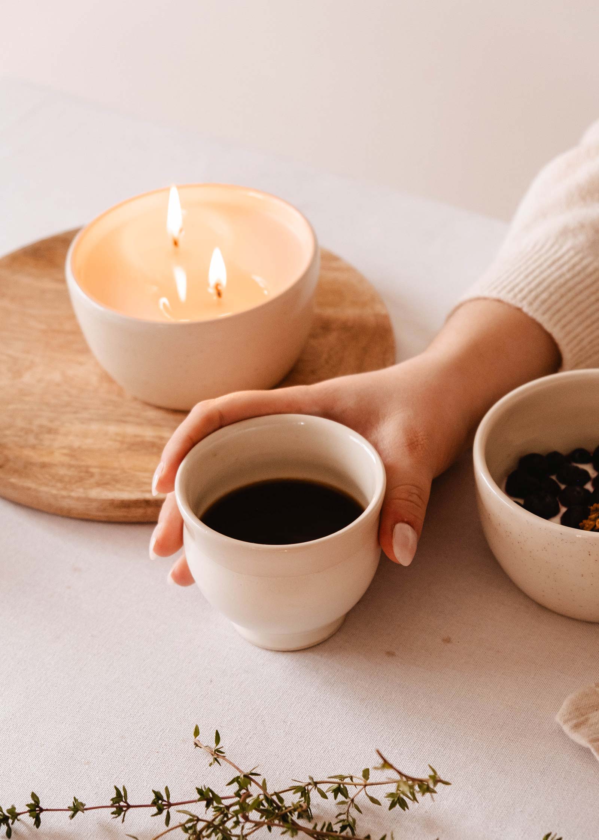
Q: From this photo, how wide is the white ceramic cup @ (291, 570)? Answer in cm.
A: ~9.5 cm.
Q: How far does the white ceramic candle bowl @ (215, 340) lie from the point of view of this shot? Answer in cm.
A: ~58.7 cm.
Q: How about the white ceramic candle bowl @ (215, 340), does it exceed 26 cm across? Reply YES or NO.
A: NO.
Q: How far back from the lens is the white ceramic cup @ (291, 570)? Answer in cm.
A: ~47.5 cm.
